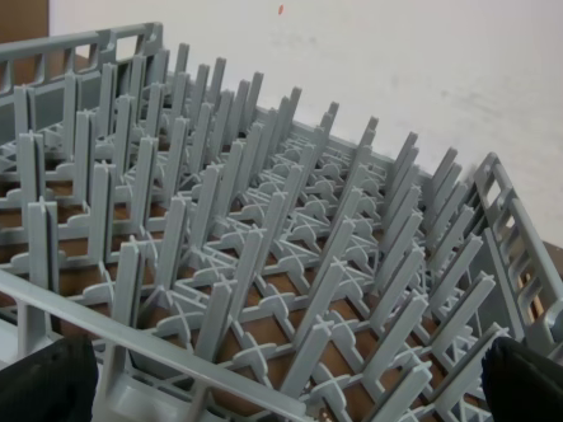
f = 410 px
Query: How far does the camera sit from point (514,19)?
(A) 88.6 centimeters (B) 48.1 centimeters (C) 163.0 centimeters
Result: B
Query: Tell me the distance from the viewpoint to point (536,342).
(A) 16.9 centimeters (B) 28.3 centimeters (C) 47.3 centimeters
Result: B
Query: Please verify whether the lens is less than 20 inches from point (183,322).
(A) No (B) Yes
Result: B
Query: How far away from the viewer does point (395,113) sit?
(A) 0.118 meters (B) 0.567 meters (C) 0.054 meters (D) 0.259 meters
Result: B
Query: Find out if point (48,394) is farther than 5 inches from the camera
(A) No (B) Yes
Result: A
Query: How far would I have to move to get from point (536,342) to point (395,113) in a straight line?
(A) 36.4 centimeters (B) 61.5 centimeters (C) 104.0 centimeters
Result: A
